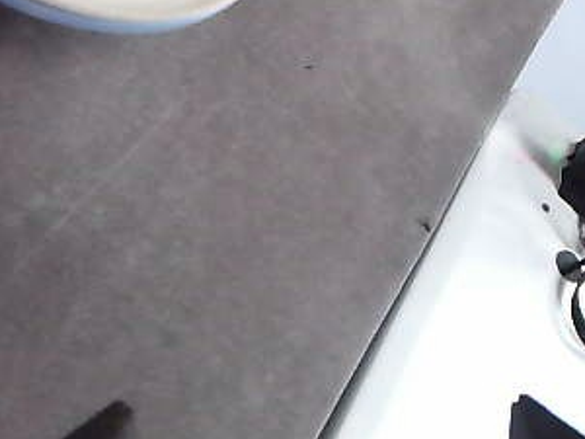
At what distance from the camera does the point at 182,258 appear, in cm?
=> Approximately 39.0 centimeters.
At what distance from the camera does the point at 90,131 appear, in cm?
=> Approximately 39.1 centimeters.
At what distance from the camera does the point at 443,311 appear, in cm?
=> Approximately 45.3 centimeters.
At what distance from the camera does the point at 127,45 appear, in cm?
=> Approximately 41.6 centimeters.
